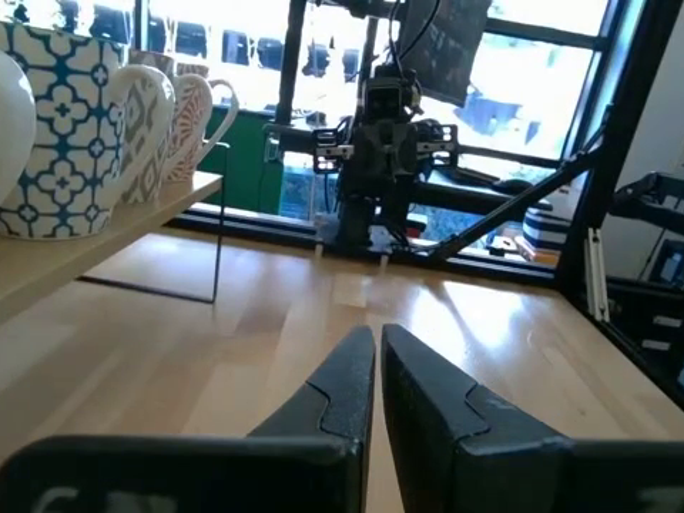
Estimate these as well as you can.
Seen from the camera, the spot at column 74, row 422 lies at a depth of 32cm.
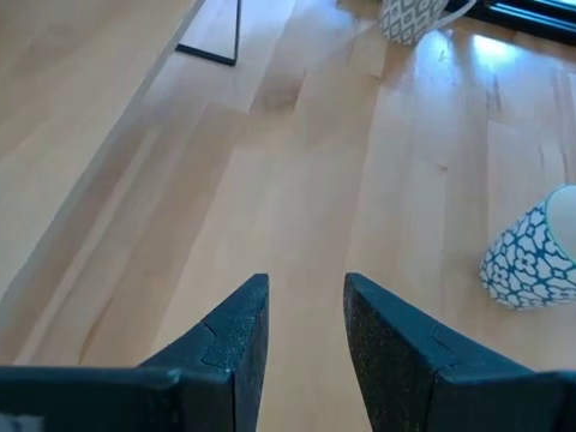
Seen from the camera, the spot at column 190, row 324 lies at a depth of 32cm.
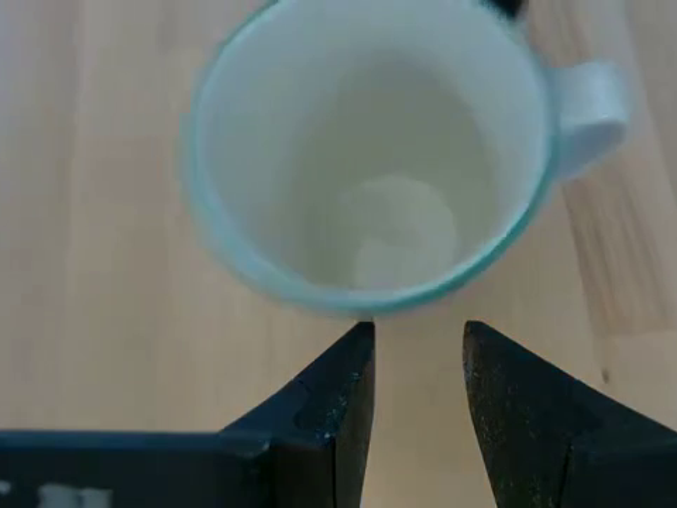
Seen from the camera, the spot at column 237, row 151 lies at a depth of 12cm.
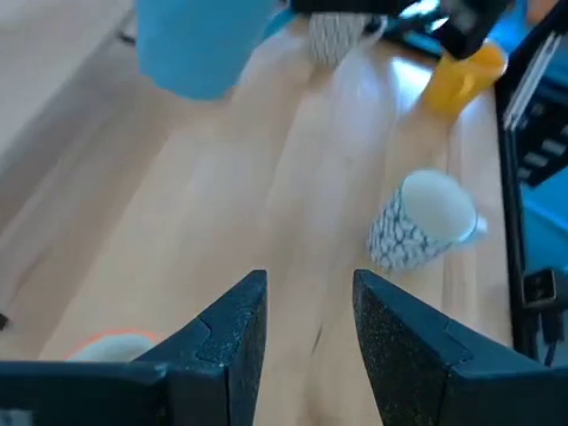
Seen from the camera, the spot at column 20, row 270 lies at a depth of 35cm.
